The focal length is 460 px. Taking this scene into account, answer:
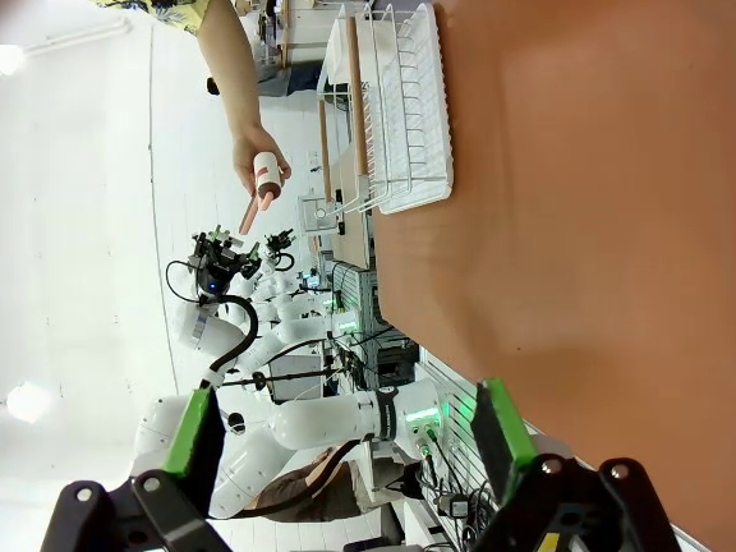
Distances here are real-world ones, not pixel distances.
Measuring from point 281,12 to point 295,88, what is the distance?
789mm

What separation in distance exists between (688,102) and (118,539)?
0.38 m

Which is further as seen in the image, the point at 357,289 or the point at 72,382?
the point at 72,382

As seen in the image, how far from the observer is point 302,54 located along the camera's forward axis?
3.91 metres

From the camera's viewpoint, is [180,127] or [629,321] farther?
[180,127]

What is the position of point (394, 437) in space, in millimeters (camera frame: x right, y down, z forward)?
(64, 385, 1057)

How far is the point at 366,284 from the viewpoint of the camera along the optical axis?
2.15 m

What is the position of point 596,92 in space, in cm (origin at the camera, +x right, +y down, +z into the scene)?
(19.9, -16.0, 34.8)

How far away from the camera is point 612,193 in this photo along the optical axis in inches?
13.77

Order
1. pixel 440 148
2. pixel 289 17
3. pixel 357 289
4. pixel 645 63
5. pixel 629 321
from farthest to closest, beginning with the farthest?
1. pixel 289 17
2. pixel 357 289
3. pixel 440 148
4. pixel 629 321
5. pixel 645 63

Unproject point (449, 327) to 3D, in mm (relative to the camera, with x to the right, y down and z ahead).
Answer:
(140, 89, 788)

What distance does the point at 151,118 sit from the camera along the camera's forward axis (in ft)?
12.60

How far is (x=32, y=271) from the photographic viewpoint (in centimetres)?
370.1

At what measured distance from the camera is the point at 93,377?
3.97 m

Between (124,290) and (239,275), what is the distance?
3502 mm

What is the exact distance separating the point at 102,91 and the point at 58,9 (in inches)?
38.61

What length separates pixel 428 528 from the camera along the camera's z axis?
1.16 metres

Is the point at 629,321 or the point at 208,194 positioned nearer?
the point at 629,321

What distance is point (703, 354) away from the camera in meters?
0.26

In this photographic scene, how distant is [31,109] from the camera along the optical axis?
350.7 cm

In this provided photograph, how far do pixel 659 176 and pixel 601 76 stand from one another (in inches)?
4.25

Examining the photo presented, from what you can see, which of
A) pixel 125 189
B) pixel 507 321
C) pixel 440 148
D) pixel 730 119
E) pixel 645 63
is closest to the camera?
pixel 730 119

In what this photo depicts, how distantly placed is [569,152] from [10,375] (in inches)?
206.23
